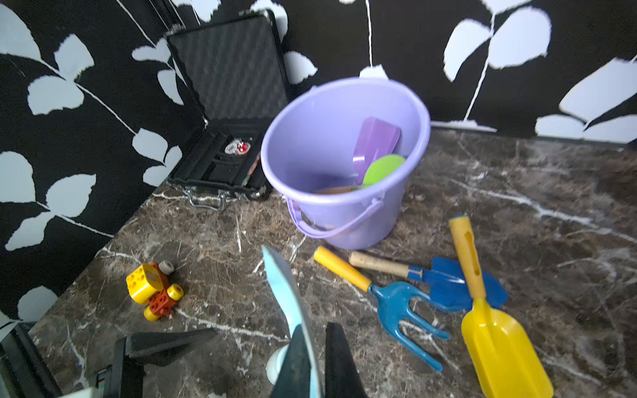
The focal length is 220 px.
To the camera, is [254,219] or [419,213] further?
[254,219]

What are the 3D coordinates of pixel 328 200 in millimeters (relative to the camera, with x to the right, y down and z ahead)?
(14, -3, 229)

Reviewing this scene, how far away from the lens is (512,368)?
9.99 inches

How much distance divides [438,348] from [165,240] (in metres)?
0.556

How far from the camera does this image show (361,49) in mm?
459

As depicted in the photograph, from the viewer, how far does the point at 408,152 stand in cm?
29.1

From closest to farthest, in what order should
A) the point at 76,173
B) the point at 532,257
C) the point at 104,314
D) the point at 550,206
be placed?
the point at 532,257
the point at 550,206
the point at 104,314
the point at 76,173

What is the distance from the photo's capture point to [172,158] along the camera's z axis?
2.263 ft

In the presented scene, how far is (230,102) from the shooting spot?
0.596 meters

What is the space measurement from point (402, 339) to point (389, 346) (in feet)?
0.068

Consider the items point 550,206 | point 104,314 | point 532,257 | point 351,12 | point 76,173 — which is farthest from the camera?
point 76,173

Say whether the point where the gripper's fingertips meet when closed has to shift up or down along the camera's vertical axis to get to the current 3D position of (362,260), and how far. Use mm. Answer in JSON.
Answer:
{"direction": "down", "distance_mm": 32}

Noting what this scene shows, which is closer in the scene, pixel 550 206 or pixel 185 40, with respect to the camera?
pixel 550 206

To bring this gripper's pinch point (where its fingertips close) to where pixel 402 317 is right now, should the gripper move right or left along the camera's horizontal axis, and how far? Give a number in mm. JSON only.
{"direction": "right", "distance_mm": 121}

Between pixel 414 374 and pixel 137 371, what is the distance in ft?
1.036

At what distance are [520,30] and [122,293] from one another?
83.1 cm

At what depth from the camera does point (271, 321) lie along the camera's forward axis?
35.7 centimetres

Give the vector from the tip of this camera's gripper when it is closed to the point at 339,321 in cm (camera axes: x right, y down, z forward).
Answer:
(3.6, 11.2, 23.7)

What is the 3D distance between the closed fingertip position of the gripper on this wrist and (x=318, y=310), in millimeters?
274

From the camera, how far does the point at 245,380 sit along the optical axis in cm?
32.3

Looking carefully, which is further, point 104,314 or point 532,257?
point 104,314

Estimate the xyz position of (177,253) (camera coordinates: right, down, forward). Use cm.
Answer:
(-29.5, 9.9, 47.8)

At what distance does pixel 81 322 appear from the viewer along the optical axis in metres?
0.447

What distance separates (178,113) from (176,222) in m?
0.344

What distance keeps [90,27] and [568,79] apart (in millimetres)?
914

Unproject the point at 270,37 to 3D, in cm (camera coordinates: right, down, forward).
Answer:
(-9.0, -31.6, 45.2)

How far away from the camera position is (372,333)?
0.314m
